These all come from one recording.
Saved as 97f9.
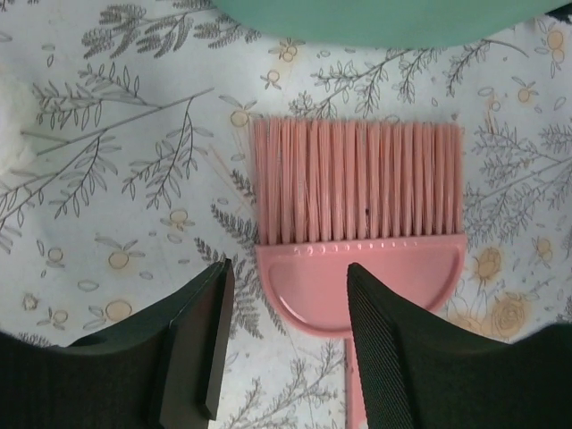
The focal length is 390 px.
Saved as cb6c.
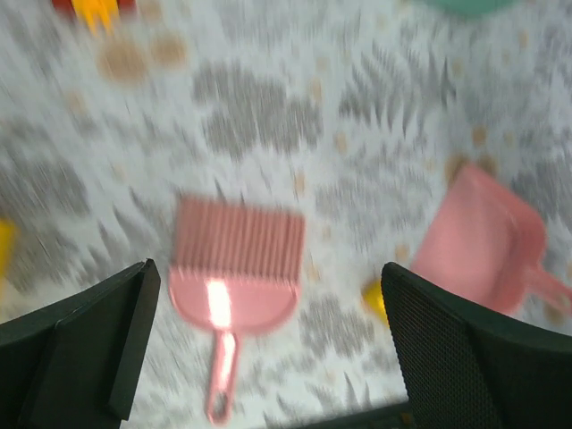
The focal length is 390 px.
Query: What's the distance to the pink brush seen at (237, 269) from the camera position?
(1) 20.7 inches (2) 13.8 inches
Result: (2)
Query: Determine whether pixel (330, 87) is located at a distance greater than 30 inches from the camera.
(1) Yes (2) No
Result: (2)
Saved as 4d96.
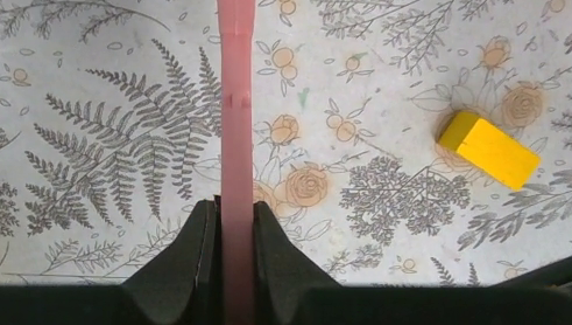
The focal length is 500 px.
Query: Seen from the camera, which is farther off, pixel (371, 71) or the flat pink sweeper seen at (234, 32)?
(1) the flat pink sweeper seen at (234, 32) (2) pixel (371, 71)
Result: (2)
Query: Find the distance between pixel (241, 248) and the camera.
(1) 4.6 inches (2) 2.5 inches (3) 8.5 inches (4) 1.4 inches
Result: (1)
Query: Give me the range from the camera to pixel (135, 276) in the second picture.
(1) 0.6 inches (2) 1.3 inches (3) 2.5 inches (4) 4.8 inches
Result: (4)
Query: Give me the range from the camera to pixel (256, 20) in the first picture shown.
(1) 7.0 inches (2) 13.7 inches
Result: (1)
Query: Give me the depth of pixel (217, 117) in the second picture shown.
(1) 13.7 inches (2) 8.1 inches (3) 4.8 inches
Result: (1)
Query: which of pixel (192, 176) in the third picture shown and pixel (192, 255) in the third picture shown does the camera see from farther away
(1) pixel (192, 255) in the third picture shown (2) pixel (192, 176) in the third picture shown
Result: (2)
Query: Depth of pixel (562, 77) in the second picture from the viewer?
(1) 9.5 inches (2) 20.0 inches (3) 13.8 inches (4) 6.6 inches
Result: (2)
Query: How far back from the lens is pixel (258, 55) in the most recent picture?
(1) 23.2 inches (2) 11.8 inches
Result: (2)
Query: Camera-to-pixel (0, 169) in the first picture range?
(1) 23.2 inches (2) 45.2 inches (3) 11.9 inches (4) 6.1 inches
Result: (4)
